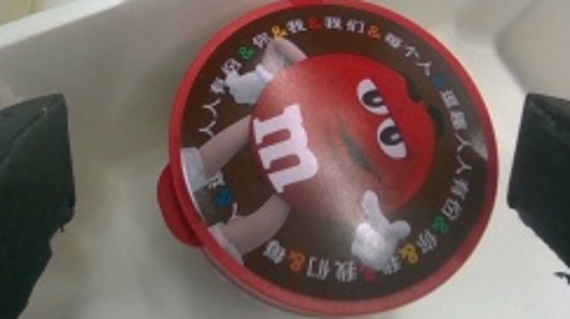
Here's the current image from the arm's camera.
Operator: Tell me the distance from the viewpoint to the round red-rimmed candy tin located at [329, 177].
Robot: 9.3 cm
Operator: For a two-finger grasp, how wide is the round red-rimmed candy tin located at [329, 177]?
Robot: 6.2 cm
